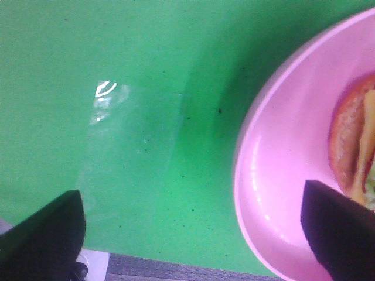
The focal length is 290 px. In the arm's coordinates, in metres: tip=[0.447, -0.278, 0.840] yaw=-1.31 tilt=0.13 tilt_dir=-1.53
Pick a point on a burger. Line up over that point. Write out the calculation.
Burger: at (351, 141)
Where the gripper would land: (168, 126)
Error right in the image ≈ 0.121 m
Error up in the image ≈ -0.007 m
Image right, in the arm's axes = (cos(yaw), sin(yaw)) = (cos(-1.31), sin(-1.31)) = (0.258, -0.966)
Image up, in the arm's axes = (-sin(yaw), cos(yaw)) = (0.966, 0.258)
Move = error right × image right + error up × image up = 0.121 × (0.258, -0.966) + (-0.007) × (0.966, 0.258) = (0.024, -0.119) m
Goal = tip + move = (0.447, -0.278) + (0.024, -0.119) = (0.471, -0.397) m
Distance to move = √(0.024² + (-0.119)²) = 0.121 m
Already lined up (within 0.02 m)? 0.121 ≥ 0.02, so no
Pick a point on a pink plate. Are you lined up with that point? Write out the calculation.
Pink plate: at (275, 175)
Where the gripper would land: (168, 126)
Error right in the image ≈ 0.076 m
Error up in the image ≈ -0.037 m
Image right, in the arm's axes = (cos(yaw), sin(yaw)) = (cos(-1.31), sin(-1.31)) = (0.258, -0.966)
Image up, in the arm's axes = (-sin(yaw), cos(yaw)) = (0.966, 0.258)
Move = error right × image right + error up × image up = 0.076 × (0.258, -0.966) + (-0.037) × (0.966, 0.258) = (-0.016, -0.083) m
Goal = tip + move = (0.447, -0.278) + (-0.016, -0.083) = (0.431, -0.361) m
Distance to move = √((-0.016)² + (-0.083)²) = 0.085 m
Lined up (within 0.02 m)? 0.085 ≥ 0.02, so no
